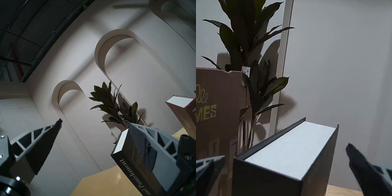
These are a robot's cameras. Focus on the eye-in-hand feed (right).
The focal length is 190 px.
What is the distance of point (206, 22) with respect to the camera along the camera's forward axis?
64.34 inches

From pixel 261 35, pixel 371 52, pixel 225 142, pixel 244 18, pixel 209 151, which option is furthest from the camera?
pixel 371 52

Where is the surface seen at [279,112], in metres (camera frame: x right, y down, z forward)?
(-0.123, 0.124, 1.611)

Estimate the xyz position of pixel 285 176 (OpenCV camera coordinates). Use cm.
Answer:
(-0.4, 4.3, 10.2)

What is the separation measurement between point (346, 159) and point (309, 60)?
857 millimetres

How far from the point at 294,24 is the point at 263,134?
904 millimetres

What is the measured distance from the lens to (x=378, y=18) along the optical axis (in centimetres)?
139.6

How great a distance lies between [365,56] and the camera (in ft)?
4.721

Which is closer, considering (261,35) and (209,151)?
(209,151)

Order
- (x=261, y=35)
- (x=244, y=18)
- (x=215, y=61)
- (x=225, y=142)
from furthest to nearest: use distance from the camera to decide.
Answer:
(x=215, y=61) > (x=261, y=35) > (x=244, y=18) > (x=225, y=142)

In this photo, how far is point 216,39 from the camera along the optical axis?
1628 mm

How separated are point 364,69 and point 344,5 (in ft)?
1.675

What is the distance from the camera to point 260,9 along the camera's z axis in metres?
1.115

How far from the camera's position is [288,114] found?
1599 millimetres

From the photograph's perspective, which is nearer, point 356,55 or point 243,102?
point 243,102

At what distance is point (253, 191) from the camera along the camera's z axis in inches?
4.29

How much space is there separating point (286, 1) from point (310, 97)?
0.735 metres

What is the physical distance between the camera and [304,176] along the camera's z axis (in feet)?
0.342

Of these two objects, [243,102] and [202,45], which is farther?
[202,45]

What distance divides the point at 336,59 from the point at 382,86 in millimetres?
404

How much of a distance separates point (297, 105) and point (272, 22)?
2.182 ft

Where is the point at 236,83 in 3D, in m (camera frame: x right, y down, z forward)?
(-0.071, -0.018, 0.232)

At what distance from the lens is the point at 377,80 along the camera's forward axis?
1435 millimetres
